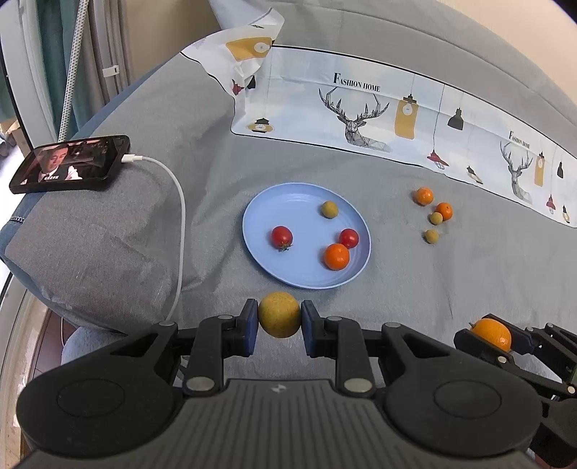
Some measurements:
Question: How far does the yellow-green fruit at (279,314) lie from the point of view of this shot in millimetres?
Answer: 132 mm

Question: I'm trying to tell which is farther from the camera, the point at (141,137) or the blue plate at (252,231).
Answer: the blue plate at (252,231)

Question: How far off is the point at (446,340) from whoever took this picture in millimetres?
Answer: 326 mm

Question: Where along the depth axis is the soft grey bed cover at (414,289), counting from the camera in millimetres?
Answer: 379 mm

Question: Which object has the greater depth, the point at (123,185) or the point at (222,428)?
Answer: the point at (123,185)

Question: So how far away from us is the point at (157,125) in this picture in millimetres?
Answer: 300 mm

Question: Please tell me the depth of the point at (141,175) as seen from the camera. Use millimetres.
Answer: 251 mm

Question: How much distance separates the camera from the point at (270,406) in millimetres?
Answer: 53 mm

